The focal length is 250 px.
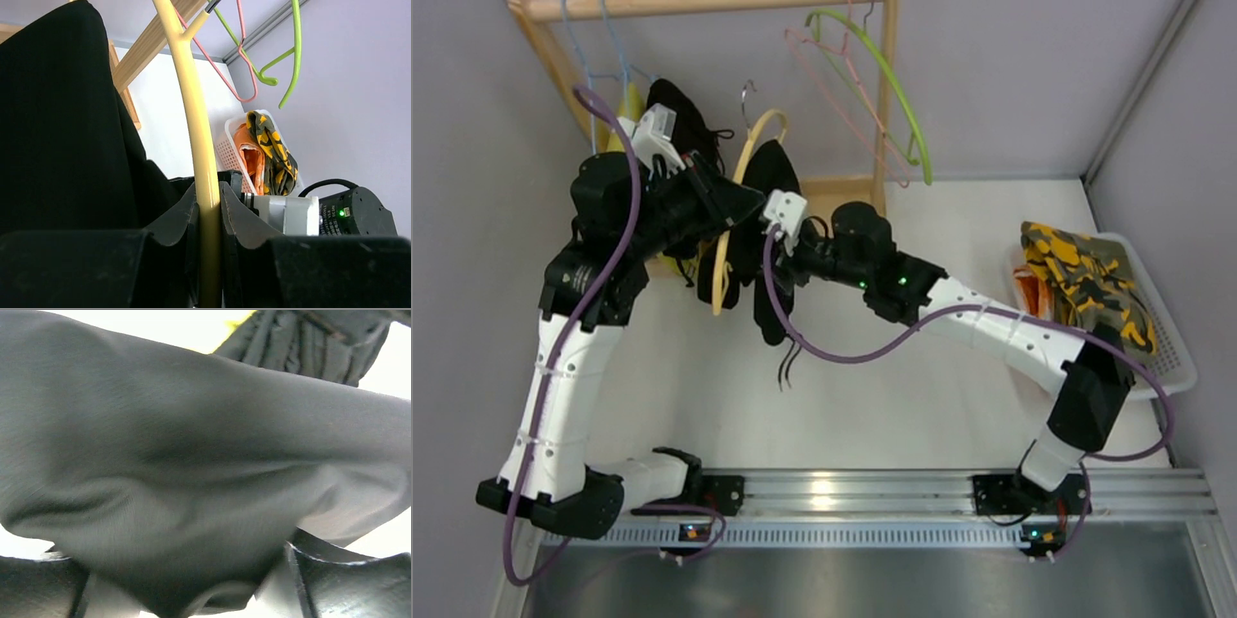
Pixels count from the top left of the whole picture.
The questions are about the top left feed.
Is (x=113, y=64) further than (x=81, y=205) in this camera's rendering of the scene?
Yes

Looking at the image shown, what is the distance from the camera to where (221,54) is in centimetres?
99.7

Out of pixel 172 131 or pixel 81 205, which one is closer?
pixel 81 205

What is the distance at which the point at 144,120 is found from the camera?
0.663m

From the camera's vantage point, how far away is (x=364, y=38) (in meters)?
0.703

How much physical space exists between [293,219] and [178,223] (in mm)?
93

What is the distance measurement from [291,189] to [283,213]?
0.545 metres

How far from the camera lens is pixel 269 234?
7.7 centimetres

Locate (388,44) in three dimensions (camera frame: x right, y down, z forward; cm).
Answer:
(48.7, -29.7, 67.0)

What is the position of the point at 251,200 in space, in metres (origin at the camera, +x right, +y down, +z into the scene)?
(0.032, 0.035, 0.189)

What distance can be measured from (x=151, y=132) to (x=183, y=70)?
56.7 cm

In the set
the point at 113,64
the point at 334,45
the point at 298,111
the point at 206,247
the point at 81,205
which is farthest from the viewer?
the point at 298,111

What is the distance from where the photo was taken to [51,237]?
0.110ft

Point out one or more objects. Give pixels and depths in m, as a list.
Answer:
- yellow bar (192, 116): 0.114 m

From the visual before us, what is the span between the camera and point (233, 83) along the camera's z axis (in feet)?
3.298

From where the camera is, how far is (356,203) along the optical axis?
19.6cm

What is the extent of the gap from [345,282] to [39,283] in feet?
0.121

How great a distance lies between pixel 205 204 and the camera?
0.107 metres
